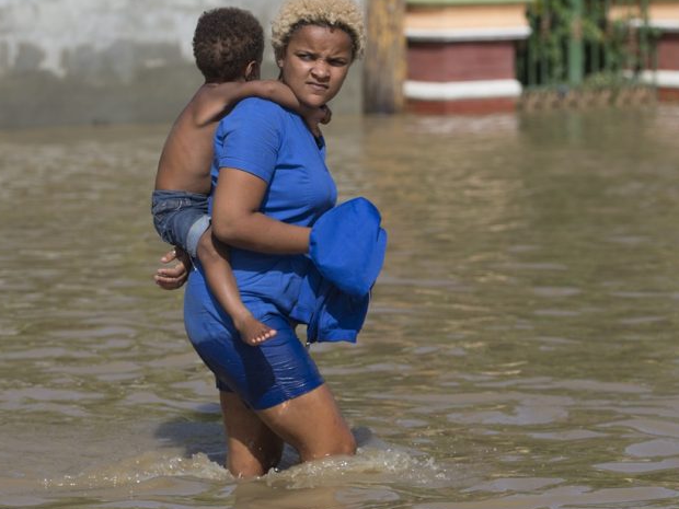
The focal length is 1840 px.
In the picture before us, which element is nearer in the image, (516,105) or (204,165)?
(204,165)

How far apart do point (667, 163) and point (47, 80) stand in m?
6.29

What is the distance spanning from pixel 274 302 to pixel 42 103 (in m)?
12.6

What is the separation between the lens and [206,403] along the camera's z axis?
6841mm

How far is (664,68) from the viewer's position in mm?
19552

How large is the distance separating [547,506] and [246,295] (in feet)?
3.53

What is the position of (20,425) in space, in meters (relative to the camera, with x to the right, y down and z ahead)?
(-1.12, 0.60, 6.48)

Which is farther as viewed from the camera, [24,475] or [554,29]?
[554,29]

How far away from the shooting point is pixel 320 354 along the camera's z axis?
7.68 meters

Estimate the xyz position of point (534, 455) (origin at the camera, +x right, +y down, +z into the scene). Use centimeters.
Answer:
(63, 65, 590)

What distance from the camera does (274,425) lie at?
200 inches

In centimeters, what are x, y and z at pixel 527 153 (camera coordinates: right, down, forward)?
(151, -81, 1472)

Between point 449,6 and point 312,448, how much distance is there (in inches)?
529

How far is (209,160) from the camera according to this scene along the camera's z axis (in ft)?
16.9

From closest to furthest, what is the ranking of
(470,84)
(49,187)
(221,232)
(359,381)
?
(221,232) < (359,381) < (49,187) < (470,84)

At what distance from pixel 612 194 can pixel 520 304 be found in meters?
3.92

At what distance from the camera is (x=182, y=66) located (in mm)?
17559

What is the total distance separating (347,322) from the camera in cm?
514

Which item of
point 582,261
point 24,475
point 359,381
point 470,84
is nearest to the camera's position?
point 24,475

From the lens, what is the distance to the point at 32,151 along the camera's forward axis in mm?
15352

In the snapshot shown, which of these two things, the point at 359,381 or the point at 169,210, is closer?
the point at 169,210

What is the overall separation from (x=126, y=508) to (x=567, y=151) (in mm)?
9995

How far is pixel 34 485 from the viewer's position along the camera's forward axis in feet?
18.5
